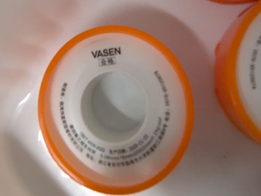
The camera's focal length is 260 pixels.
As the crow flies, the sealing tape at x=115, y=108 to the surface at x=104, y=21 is 4.4 cm.
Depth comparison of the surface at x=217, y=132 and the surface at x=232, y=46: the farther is the surface at x=217, y=132.
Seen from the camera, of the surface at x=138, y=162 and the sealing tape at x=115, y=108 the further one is the sealing tape at x=115, y=108.
